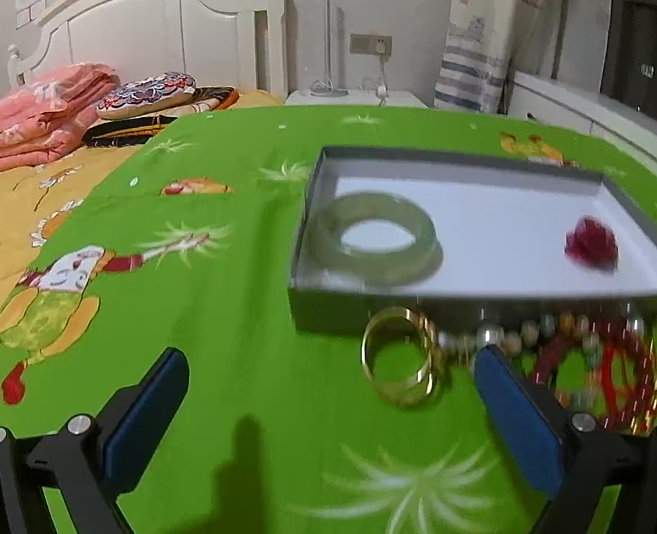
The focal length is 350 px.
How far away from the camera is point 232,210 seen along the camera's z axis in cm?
26.1

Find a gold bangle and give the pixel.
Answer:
(412, 398)

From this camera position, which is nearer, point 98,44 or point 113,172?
point 113,172

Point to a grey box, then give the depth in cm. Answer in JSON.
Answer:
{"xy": [502, 303], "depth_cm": 14.9}

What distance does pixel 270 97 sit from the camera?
1.24 metres

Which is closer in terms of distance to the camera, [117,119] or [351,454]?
[351,454]

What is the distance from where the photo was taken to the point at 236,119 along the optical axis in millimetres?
464

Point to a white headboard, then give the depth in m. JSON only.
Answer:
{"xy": [164, 23], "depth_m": 1.085}

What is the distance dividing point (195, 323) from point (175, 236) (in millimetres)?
90

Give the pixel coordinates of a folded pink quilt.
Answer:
(35, 119)

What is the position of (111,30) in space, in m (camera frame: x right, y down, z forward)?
(-0.980, -1.045, 1.058)

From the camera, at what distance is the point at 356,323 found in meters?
0.17

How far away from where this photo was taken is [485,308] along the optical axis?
152 millimetres

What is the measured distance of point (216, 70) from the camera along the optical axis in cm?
124.8

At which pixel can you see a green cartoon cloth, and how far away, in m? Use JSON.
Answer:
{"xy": [249, 334], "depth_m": 0.172}

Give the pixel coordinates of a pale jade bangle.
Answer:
(426, 235)

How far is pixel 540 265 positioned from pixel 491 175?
0.11 meters

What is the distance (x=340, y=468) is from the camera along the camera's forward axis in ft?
0.39

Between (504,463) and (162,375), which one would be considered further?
(504,463)

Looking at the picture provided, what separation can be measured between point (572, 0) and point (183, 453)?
134.2 cm

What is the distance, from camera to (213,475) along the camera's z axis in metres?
0.12

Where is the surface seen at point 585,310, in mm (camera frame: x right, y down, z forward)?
(137, 25, 148)

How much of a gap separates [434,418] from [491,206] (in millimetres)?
193
